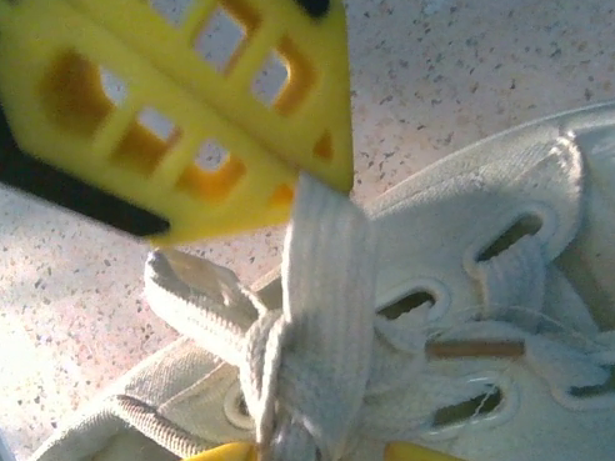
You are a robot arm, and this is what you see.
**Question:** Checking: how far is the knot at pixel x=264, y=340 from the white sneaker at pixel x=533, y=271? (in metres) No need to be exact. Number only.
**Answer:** 0.06

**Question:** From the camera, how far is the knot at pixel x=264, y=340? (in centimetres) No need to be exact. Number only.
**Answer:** 9

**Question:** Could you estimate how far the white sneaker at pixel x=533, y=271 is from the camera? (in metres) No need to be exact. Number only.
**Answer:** 0.11

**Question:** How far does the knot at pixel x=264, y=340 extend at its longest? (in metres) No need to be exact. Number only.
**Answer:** 0.02

